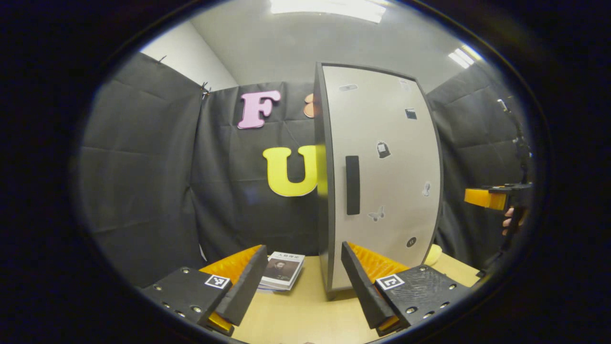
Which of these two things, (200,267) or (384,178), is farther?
(200,267)

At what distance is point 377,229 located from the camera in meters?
0.317

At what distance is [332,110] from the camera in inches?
12.99

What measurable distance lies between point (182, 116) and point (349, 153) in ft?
3.493

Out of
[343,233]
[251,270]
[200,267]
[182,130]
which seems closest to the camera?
[251,270]

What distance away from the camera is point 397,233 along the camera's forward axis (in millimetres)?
320

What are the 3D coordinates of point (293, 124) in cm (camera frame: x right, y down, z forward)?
(-6.8, -35.3, 91.1)

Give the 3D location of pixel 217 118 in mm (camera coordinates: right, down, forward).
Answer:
(-613, -451, 885)

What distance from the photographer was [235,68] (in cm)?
199.4

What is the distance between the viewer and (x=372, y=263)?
0.094 m

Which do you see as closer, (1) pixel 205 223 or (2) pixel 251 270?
(2) pixel 251 270

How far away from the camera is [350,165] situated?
11.83 inches

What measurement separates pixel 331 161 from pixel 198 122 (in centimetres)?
104.4

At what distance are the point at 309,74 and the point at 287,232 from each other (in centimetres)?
263.7

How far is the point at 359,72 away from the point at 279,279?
848mm

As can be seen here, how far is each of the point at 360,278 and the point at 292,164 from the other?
31.50 inches

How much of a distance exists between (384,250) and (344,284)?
6.59 inches

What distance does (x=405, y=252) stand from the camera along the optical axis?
32.1cm

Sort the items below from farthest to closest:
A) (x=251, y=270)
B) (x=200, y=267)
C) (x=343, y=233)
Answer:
(x=200, y=267), (x=343, y=233), (x=251, y=270)

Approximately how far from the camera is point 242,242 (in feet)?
2.653

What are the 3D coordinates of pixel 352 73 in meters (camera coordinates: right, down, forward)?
(0.143, -0.339, 0.340)

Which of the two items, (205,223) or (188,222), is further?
(205,223)

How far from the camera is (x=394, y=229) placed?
31.9 cm
